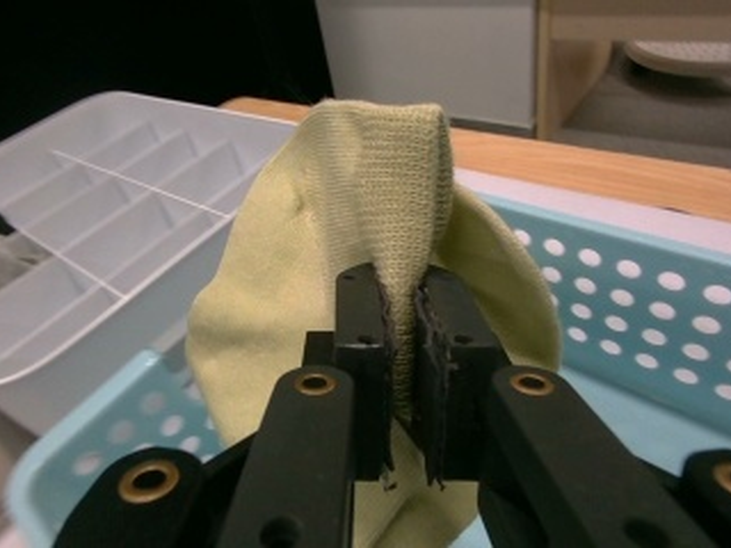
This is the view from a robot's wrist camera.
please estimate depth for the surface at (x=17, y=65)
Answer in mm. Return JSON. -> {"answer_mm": 952}
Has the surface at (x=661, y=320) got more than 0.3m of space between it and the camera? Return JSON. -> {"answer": false}
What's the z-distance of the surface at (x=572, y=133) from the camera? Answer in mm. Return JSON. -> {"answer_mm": 1516}
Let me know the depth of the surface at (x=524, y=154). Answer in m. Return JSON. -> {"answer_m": 0.430}
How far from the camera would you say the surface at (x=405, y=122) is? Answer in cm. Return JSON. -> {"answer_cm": 9.0}
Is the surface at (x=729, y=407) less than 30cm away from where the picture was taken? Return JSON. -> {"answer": true}
